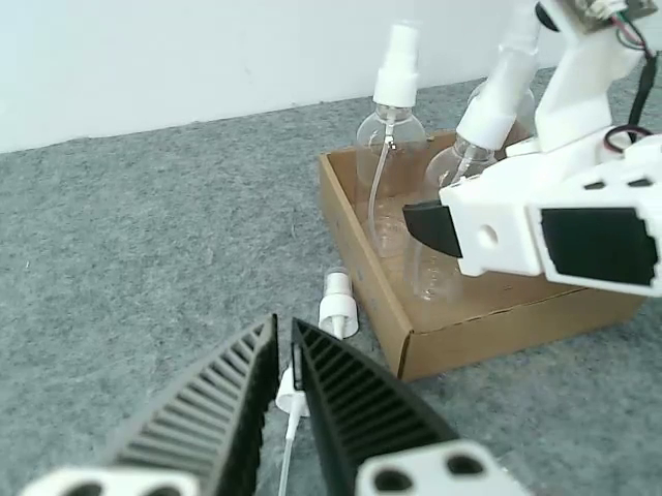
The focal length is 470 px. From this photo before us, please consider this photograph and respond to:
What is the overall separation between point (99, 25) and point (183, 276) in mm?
281

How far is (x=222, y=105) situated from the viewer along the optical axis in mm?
548

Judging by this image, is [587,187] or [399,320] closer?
[587,187]

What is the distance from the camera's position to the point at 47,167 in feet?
1.52

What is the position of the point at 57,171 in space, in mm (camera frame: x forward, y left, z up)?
(460, 267, 80)

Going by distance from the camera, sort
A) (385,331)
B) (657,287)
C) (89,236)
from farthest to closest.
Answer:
(89,236) > (385,331) > (657,287)

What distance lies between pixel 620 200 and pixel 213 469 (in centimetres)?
13.3

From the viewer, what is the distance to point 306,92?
560 millimetres

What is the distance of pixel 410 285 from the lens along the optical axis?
0.33m

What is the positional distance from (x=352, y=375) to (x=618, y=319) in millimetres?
273

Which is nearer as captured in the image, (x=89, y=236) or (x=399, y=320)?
(x=399, y=320)

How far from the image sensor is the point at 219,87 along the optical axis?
21.02 inches

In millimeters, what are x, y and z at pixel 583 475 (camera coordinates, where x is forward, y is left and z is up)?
(251, -137, -120)

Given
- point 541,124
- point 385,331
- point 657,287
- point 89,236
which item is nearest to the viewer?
point 657,287

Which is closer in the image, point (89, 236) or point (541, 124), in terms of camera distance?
point (541, 124)

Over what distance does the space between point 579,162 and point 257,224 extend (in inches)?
10.81

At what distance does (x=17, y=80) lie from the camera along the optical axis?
0.48 m

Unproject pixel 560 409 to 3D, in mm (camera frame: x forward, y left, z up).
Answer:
(274, -135, -92)

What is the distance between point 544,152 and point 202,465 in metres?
0.18

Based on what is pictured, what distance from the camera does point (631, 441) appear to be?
262 millimetres

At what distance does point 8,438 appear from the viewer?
0.27 m

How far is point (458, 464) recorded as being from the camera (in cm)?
7.8

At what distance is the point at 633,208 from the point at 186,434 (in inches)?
5.27
